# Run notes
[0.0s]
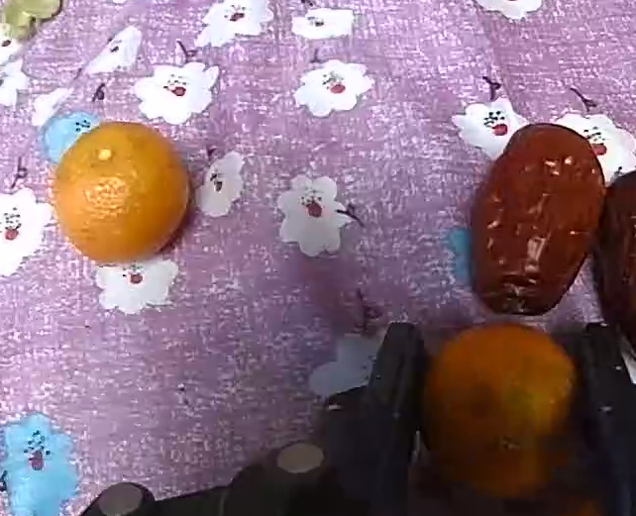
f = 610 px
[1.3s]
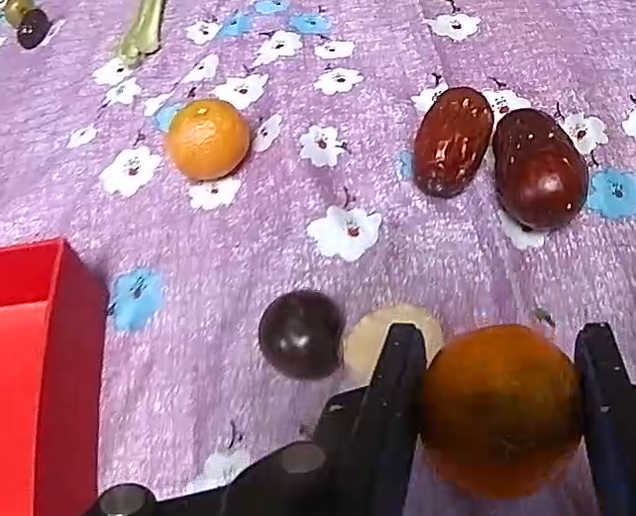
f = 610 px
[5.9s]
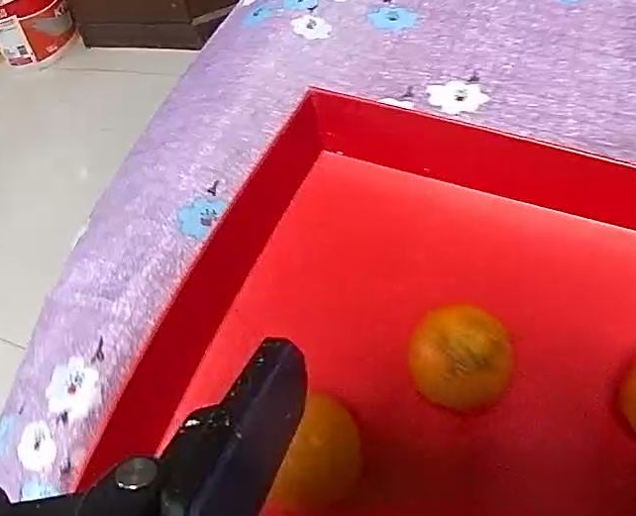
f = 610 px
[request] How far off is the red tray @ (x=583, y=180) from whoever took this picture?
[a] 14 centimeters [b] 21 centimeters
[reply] [b]
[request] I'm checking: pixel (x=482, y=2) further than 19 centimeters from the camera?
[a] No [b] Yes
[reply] [b]
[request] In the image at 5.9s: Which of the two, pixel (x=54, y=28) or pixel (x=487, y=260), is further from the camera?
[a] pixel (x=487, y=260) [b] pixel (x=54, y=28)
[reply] [b]
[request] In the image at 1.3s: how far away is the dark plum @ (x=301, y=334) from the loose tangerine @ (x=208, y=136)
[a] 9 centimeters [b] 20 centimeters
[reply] [a]
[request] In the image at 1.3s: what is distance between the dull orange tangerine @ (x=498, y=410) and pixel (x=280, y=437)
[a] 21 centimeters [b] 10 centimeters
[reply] [b]
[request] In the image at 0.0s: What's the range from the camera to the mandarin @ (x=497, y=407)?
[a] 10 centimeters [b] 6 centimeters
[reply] [a]
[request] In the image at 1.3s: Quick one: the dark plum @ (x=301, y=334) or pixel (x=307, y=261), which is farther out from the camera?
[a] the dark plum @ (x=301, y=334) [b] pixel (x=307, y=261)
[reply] [b]
